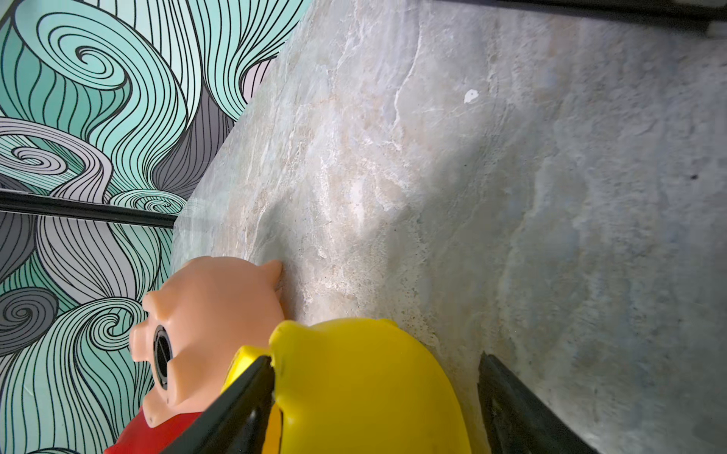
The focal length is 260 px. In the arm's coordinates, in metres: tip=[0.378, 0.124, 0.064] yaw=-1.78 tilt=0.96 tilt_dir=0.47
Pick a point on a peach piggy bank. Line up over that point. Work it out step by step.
Peach piggy bank: at (213, 309)
Going straight down, the gripper lands at: (447, 344)
Gap right in the picture ≈ -0.149 m
Gap up in the picture ≈ 0.011 m
Picture right, in the arm's axes = (cos(yaw), sin(yaw)) = (cos(-1.78), sin(-1.78)) = (-0.208, -0.978)
Picture up, in the arm's axes = (-sin(yaw), cos(yaw)) = (0.978, -0.208)
Move = gap right × picture right + gap up × picture up = -0.149 × (-0.208, -0.978) + 0.011 × (0.978, -0.208) = (0.042, 0.143) m
Goal = tip + move = (0.378, 0.124) + (0.042, 0.143) = (0.420, 0.267) m
Length of the move = √(0.042² + 0.143²) = 0.149 m
Lined up before moving (within 0.02 m)? 0.149 ≥ 0.02, so no
